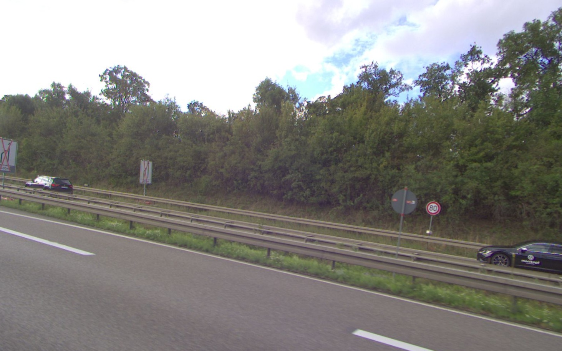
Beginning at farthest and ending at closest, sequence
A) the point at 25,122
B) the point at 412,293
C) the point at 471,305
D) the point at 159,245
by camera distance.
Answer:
the point at 25,122 → the point at 159,245 → the point at 412,293 → the point at 471,305

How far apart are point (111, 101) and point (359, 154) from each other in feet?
127

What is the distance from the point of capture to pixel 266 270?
9373 millimetres

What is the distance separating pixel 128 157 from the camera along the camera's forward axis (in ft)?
130

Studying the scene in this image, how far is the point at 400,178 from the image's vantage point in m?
25.8

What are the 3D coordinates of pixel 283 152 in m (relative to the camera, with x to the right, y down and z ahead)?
(0.15, -1.72, 29.87)

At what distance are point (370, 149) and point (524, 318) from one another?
21443mm

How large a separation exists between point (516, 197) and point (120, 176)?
34825 millimetres

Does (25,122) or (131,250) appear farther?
(25,122)

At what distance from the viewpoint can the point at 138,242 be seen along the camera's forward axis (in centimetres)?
1102

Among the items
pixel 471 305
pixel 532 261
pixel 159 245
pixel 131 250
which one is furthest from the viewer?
pixel 532 261

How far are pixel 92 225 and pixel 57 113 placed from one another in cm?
4657

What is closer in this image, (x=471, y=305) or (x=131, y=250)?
(x=471, y=305)

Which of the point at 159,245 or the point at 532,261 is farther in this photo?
the point at 532,261

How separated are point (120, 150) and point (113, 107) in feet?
49.7

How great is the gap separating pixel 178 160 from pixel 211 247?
2323cm

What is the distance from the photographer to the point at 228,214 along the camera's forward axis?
91.2ft

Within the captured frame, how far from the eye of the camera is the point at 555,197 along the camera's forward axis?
22.0 m

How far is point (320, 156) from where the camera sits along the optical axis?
99.0 feet

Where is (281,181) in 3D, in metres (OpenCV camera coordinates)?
(0.04, 0.48, 29.71)

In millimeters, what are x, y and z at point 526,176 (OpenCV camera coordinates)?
(14394, 114, 23010)

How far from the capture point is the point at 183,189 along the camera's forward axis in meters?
34.5

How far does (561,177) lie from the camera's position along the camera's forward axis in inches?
873
